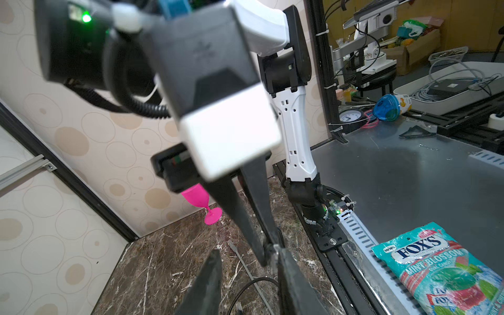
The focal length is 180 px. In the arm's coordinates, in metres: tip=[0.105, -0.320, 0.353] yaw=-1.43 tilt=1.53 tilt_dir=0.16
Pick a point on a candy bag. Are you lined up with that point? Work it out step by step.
Candy bag: pixel (447, 269)
Going straight down, the gripper lands: below the image
Offset right in the image ≈ 0.218 m
Offset up in the image ≈ 0.106 m
Image right, in the arm's axes = (cos(yaw), sin(yaw)) = (cos(-1.43), sin(-1.43)) = (0.140, -0.990)
Image up, in the arm's axes = (-sin(yaw), cos(yaw)) = (0.990, 0.140)
Move = offset right × image right + offset up × image up = 0.218 × (0.140, -0.990) + 0.106 × (0.990, 0.140) = (0.135, -0.201) m
Target = tip + move = (0.105, -0.320) + (0.135, -0.201) = (0.240, -0.521) m
Distance to move = √(0.135² + (-0.201)²) = 0.242 m
Lined up (within 0.02 m)? 0.242 ≥ 0.02, so no
